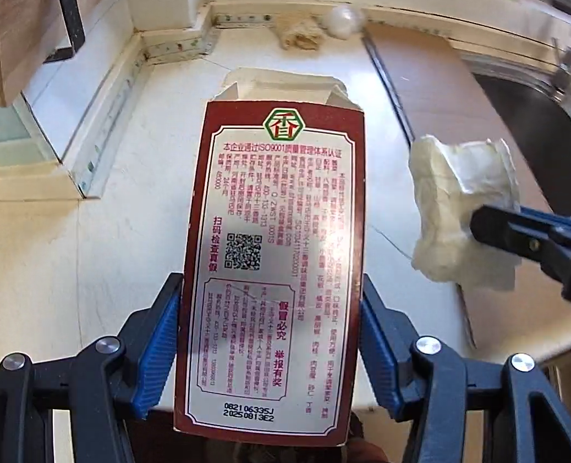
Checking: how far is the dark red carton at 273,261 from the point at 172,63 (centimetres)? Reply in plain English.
Straight-line distance, the dark red carton at 273,261 to the point at 172,63: 43.3 cm.

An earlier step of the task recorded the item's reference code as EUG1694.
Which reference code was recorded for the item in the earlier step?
EUG1694

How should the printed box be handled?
Grip its sides gently to avoid crushing it

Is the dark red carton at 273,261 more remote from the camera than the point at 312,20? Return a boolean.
false

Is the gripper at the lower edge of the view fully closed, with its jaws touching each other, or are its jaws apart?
Its jaws are apart

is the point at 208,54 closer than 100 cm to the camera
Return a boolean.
true

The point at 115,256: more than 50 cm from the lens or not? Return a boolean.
false

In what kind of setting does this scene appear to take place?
A kitchen-like counter beside a sink

